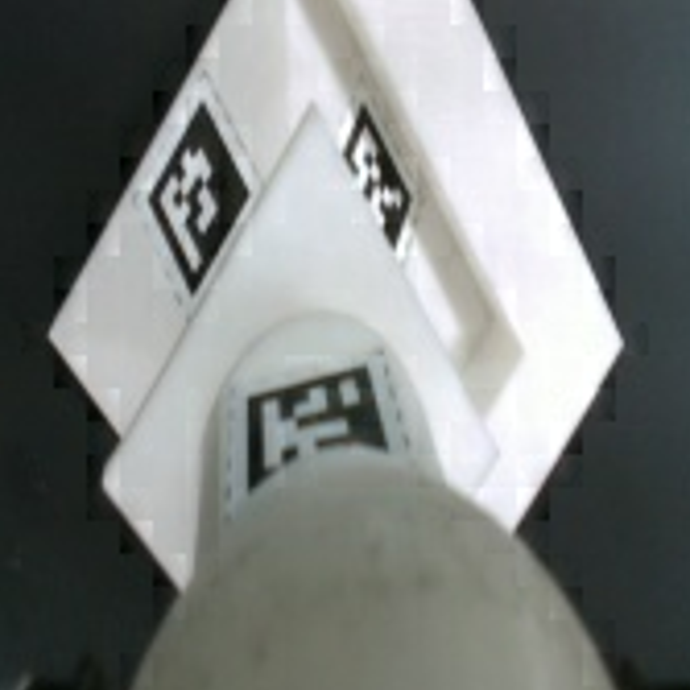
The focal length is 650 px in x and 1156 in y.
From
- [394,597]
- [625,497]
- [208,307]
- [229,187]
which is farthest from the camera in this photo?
[625,497]

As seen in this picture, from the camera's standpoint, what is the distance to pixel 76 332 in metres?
0.173

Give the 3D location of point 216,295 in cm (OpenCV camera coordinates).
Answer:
(-2.4, -0.5, 12.4)

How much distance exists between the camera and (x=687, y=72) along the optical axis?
0.205 m

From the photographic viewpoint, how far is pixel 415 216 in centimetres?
18.3

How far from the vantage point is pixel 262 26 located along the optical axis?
16.9 centimetres

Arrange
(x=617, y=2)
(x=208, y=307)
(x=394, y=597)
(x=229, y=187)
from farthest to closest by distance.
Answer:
(x=617, y=2) > (x=229, y=187) > (x=208, y=307) > (x=394, y=597)

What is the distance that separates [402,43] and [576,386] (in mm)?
74

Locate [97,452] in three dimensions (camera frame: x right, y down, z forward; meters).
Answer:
(-0.072, 0.018, 0.188)

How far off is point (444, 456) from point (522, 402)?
0.052m

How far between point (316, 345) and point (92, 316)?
80 mm

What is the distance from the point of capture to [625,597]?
9.09 inches

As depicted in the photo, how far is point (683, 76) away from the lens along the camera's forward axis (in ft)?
0.671

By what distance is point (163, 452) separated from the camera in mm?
126

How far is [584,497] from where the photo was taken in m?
0.222

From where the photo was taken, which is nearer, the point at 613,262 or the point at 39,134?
the point at 39,134

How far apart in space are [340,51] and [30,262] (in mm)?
90

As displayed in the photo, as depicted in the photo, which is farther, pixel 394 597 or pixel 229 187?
pixel 229 187

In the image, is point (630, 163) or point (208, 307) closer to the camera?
point (208, 307)

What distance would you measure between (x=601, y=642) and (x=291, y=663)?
193 millimetres

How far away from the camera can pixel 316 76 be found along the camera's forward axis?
0.171m

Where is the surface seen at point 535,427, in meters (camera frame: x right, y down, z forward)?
(0.053, 0.013, 0.183)

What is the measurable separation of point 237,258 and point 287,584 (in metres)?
0.056
